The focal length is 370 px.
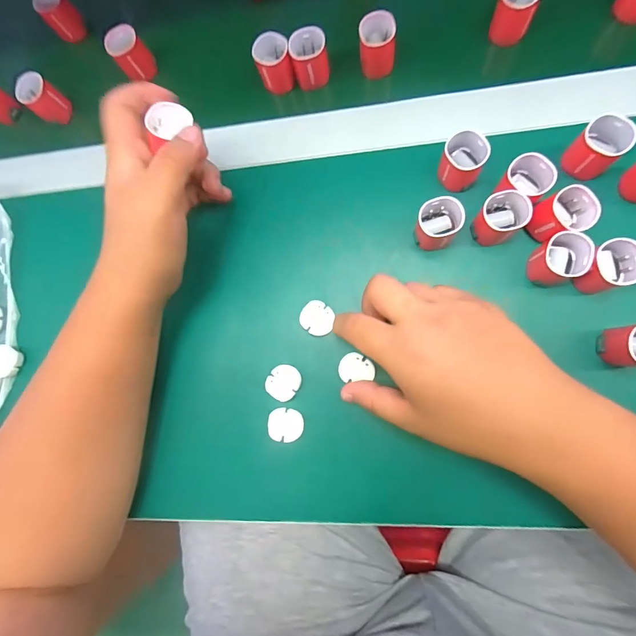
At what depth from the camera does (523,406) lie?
0.648 feet

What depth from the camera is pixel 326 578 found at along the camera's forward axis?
372mm

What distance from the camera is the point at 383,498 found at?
0.961ft

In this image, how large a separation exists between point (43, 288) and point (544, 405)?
1.399ft

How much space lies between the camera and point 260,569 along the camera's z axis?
364 millimetres

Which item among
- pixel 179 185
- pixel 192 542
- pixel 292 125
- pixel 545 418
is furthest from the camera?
pixel 192 542

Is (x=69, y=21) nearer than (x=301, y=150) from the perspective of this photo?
No

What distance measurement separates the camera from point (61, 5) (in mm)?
356

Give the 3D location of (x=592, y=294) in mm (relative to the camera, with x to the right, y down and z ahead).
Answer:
(199, -17, 265)

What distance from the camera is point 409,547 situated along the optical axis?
57.8cm

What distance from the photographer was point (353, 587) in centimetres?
37.7

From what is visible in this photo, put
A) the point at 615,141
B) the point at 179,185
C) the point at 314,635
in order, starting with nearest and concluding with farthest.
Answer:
the point at 179,185 → the point at 615,141 → the point at 314,635

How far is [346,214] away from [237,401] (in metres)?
0.182

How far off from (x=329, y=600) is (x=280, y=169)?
1.358ft

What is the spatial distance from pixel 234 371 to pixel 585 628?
38.6 cm

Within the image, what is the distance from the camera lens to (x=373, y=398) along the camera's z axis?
10.08 inches

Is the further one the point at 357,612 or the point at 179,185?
the point at 357,612

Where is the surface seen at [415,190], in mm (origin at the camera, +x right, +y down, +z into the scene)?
(79, -103, 295)

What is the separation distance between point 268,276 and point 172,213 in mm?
99

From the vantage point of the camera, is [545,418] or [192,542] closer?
[545,418]

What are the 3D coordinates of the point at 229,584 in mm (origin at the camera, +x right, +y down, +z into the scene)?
(-88, 264, 363)

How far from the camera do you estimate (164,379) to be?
303 mm

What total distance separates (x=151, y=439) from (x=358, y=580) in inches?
10.33
